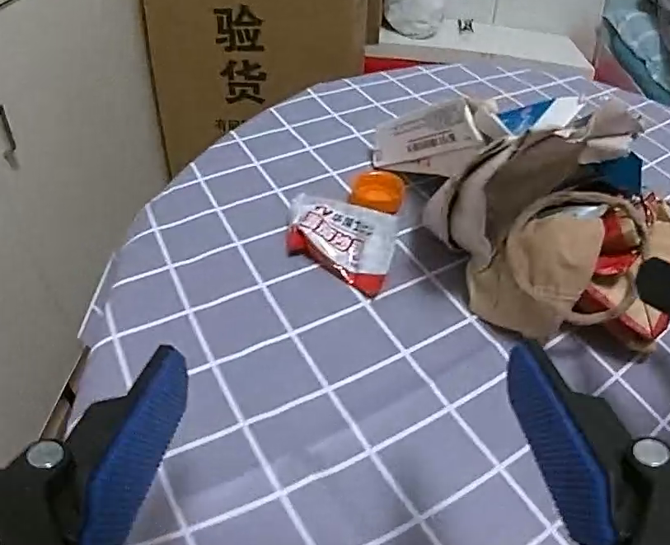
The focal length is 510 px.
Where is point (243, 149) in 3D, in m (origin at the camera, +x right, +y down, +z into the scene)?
(-0.063, -0.083, 0.335)

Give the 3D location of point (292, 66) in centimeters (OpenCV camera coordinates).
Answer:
(-8.7, -41.6, 96.7)

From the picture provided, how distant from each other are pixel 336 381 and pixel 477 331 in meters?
0.071

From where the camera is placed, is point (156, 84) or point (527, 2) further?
point (527, 2)

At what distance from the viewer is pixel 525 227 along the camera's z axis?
210 mm

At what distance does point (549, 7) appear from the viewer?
1.384m

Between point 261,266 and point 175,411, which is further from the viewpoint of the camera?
point 261,266

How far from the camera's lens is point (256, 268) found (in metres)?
0.258

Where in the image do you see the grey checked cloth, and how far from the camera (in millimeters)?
(358,409), 202 millimeters

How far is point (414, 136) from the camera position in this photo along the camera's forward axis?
0.928 ft

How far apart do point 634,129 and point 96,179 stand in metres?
0.952

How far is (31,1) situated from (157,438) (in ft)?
2.641

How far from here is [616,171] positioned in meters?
0.218

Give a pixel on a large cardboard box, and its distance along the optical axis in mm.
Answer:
(251, 21), 904 mm

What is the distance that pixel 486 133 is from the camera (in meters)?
0.225

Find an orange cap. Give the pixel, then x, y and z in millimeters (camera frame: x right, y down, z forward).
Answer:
[377,190], at (24, -46, 283)

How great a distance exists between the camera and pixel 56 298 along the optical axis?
841 millimetres

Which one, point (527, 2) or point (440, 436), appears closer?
point (440, 436)

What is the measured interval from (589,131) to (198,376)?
0.198m

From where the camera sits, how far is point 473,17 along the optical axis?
4.792 feet
